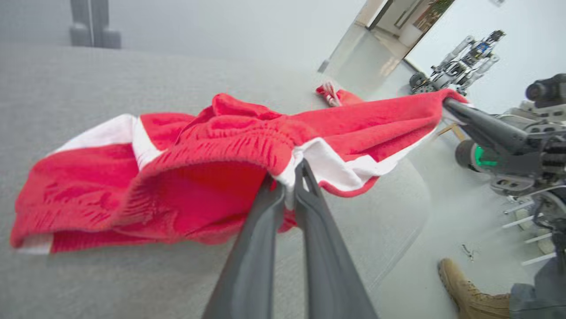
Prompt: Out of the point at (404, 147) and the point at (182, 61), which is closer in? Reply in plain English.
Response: Of the point at (404, 147) and the point at (182, 61), the camera is closer to the point at (404, 147).

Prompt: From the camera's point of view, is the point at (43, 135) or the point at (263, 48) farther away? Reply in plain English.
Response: Between the point at (263, 48) and the point at (43, 135), the greater distance from the camera belongs to the point at (263, 48).

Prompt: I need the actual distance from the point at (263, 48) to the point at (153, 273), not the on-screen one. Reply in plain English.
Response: Straight-line distance, the point at (263, 48) to the point at (153, 273): 0.864m.

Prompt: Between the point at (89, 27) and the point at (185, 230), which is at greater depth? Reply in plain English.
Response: Of the point at (89, 27) and the point at (185, 230), the more remote from the camera is the point at (89, 27).

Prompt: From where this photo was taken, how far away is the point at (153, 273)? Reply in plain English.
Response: The camera is separated from the point at (153, 273) by 0.179m.

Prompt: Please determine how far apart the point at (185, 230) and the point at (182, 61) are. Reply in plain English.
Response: The straight-line distance between the point at (185, 230) and the point at (182, 61) is 0.313m.

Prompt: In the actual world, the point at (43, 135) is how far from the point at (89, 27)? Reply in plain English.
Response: Between the point at (43, 135) and the point at (89, 27), the distance is 0.498m.

